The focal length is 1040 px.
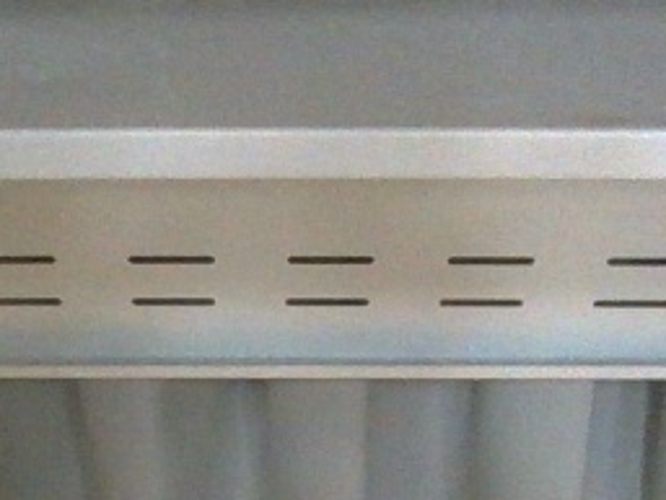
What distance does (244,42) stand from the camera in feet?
1.668

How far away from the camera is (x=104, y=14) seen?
53.5 centimetres

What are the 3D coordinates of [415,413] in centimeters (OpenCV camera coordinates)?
(5.9, 11.8, 74.8)

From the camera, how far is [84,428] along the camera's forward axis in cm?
72.8

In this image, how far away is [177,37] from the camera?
0.503 m

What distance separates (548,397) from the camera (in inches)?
27.65

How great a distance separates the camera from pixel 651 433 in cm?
77.6

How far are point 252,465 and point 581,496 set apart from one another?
234 millimetres

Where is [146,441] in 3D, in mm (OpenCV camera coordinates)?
(-127, 130, 686)

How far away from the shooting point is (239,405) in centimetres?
73.2

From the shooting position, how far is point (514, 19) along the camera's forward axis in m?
0.550

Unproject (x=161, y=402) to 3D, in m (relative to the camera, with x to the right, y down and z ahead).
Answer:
(-0.116, 0.103, 0.688)

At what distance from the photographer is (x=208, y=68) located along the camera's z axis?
0.479 meters
